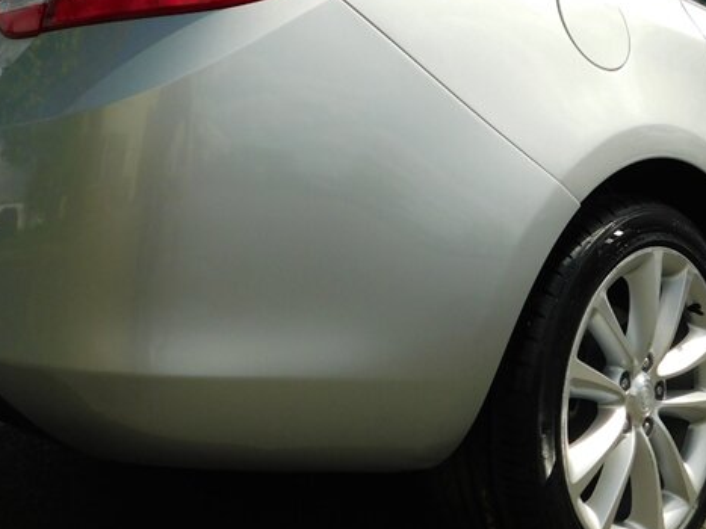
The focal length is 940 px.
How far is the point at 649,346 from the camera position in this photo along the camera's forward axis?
6.20 feet

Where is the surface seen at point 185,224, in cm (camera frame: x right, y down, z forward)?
(-24, -6, 137)

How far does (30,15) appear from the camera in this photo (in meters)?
1.55

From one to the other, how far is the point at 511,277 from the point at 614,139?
38cm

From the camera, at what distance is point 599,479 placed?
1833 millimetres

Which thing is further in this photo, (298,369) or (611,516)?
(611,516)

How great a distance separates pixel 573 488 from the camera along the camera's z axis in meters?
1.72

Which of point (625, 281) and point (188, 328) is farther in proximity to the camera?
point (625, 281)

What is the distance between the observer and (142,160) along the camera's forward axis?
1373 mm

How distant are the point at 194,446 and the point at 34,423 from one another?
0.29 meters

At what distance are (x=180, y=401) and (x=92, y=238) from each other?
27 centimetres

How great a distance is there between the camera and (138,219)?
1.37 m

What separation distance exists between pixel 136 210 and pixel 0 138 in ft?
0.97

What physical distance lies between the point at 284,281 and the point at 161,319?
186 millimetres

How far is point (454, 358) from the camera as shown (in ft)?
5.09

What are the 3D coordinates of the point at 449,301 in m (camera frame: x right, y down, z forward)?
(0.16, 0.06, 1.53)

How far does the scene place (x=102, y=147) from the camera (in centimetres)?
138

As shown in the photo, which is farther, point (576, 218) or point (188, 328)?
point (576, 218)

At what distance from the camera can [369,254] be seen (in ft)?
4.78

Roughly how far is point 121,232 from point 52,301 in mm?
150

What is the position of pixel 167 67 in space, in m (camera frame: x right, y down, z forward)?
(-0.27, -0.29, 1.39)
